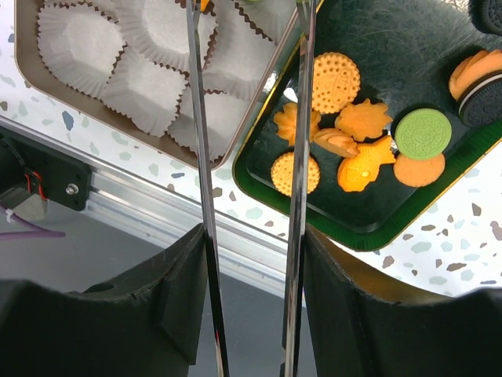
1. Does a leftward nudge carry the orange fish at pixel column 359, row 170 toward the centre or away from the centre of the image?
Toward the centre
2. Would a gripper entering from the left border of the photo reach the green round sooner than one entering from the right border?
No
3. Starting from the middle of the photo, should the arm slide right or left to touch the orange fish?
Right
